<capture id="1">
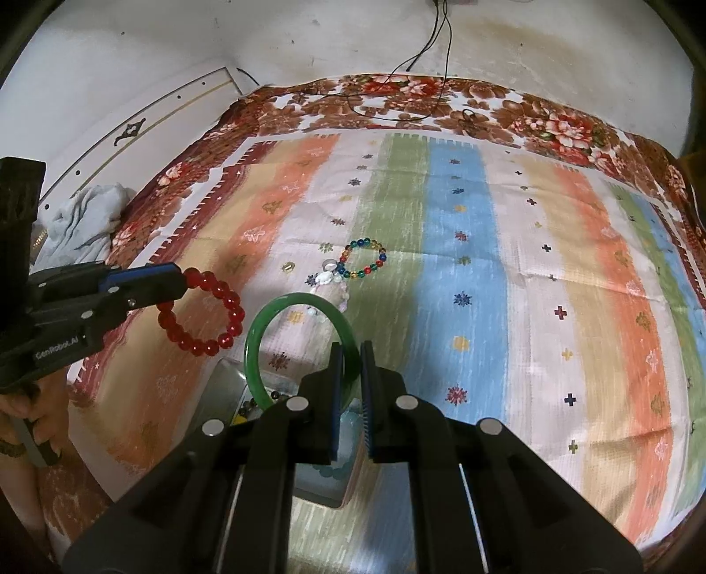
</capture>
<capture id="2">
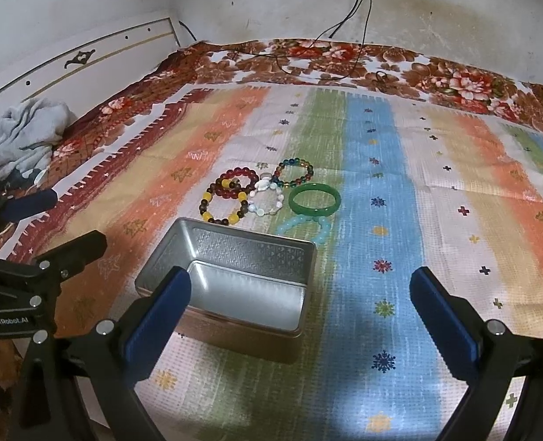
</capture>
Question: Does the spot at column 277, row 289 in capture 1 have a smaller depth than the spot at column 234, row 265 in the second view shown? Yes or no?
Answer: no

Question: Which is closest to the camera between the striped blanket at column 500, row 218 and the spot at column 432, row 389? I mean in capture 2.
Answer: the spot at column 432, row 389

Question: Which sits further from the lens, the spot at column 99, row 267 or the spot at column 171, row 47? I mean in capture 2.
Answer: the spot at column 171, row 47

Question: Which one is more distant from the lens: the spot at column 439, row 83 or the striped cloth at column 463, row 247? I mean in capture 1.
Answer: the spot at column 439, row 83

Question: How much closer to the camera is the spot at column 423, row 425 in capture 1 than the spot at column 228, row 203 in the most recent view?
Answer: 324 mm

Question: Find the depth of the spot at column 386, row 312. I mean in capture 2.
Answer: 246 mm

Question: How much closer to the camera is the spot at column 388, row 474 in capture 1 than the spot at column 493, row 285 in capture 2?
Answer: 38 mm

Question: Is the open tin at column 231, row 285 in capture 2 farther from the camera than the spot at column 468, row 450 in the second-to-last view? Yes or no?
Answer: yes

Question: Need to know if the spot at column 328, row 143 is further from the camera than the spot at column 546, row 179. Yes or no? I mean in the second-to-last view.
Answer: yes

